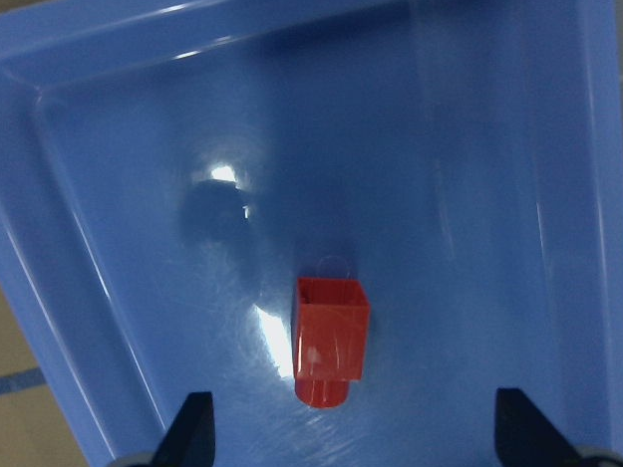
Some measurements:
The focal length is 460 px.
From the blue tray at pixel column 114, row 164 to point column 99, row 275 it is 0.053 m.
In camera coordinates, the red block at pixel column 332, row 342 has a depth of 0.205 m.
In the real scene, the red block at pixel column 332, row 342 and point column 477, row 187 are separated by 0.102 m, point to point.
